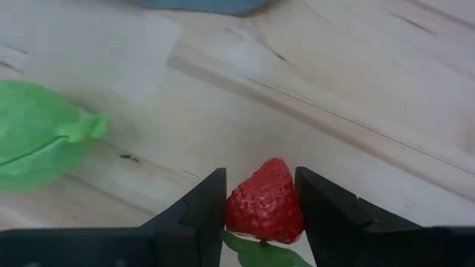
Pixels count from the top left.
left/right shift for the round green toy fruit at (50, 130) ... left by 8.4 cm
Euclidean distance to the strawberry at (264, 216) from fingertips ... 2.8 cm
